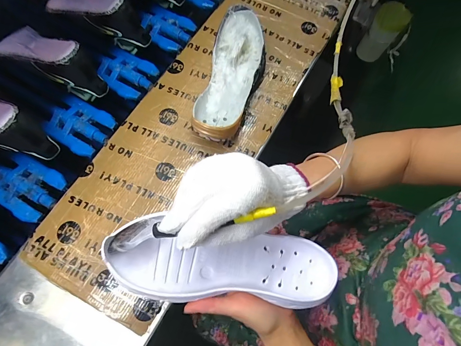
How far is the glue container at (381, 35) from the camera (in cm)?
70.8
